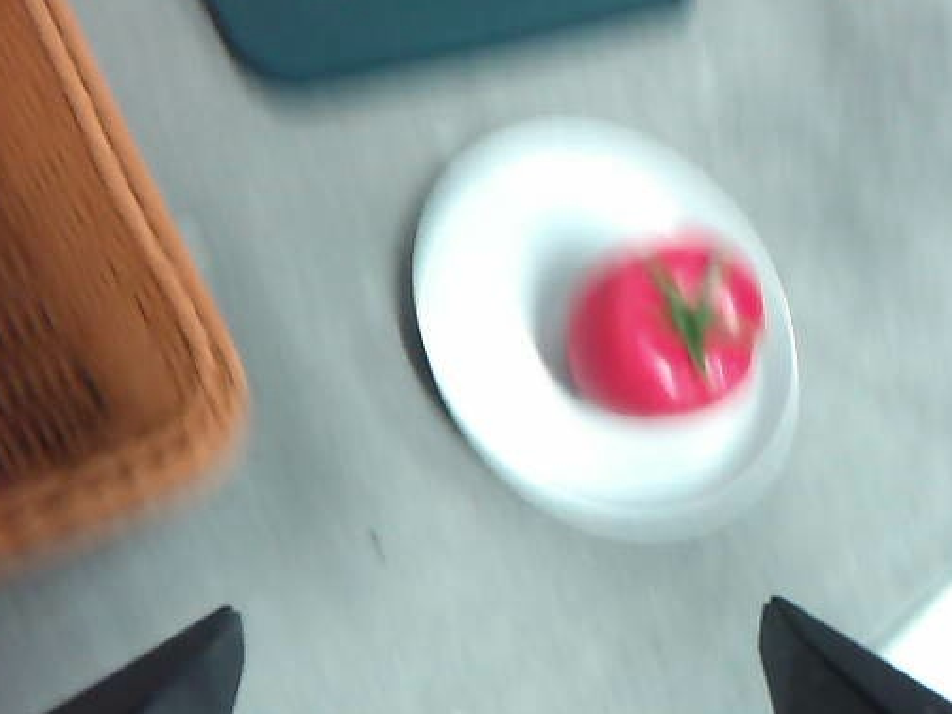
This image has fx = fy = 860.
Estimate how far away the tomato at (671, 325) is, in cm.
35.2
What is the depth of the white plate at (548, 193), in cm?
39.7
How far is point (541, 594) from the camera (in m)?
0.339
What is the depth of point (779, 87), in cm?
48.8
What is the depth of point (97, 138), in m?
0.261
